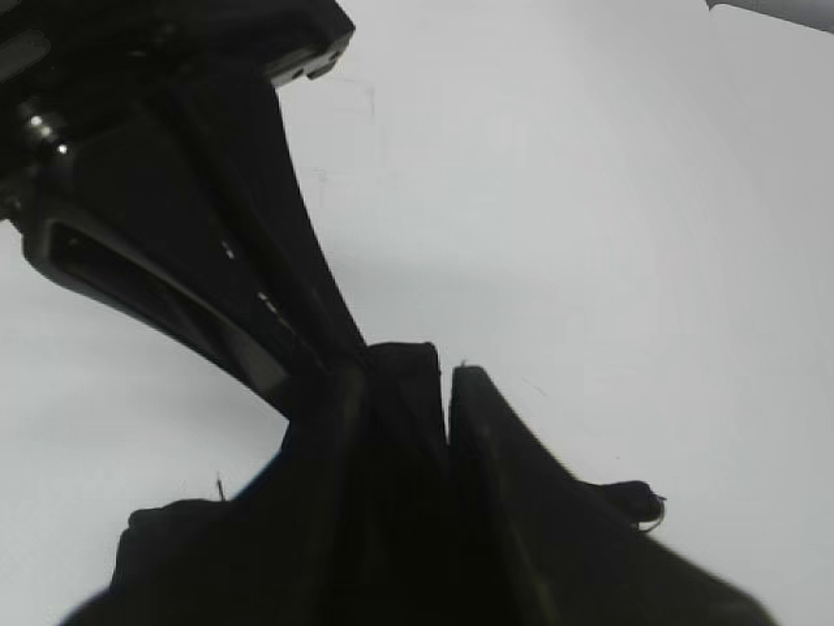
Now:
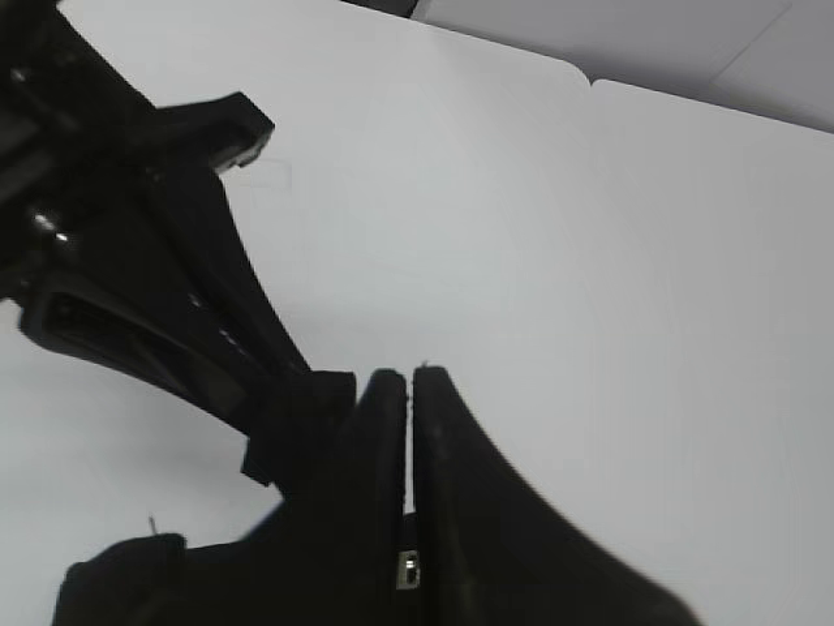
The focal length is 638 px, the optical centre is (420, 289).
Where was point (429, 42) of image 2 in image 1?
out of view
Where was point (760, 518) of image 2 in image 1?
out of view
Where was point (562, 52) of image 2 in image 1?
out of view
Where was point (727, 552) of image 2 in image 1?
out of view
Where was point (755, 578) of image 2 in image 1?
out of view
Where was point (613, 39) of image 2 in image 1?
out of view
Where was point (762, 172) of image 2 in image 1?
out of view
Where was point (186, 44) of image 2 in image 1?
out of view
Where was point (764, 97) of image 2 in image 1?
out of view
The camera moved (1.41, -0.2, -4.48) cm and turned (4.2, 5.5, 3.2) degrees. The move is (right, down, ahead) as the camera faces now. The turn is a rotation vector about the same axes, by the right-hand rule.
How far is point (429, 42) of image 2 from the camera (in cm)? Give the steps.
Same point in image 1: out of view, so can't triangulate
Depth ≈ 51.8 cm
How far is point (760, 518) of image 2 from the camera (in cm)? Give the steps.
Same point in image 1: out of view, so can't triangulate
Depth ≈ 41.0 cm
